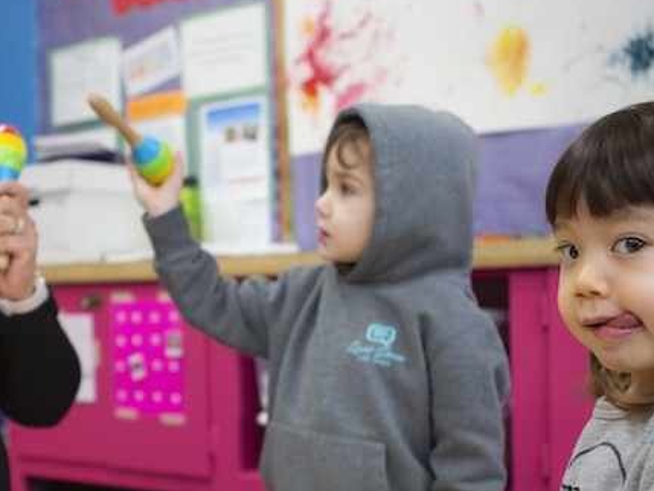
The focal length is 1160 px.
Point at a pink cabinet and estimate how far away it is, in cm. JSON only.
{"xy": [230, 401], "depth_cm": 200.6}
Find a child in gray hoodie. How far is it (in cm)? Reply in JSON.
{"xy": [365, 353], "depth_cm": 122.9}
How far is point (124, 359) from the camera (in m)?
2.140
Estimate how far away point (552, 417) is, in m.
1.656
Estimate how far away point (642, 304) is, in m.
0.766
